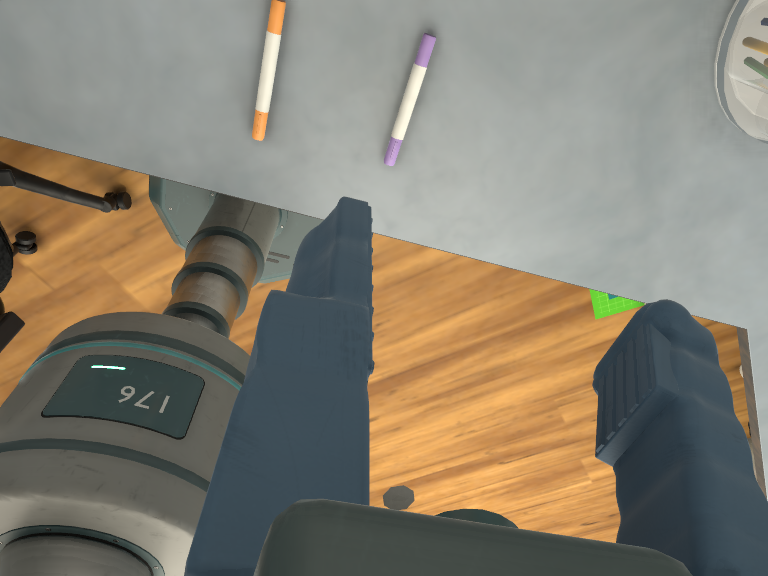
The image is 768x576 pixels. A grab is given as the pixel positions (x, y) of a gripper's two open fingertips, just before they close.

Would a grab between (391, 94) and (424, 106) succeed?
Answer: Yes

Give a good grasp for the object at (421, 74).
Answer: [[391, 97], [422, 107]]

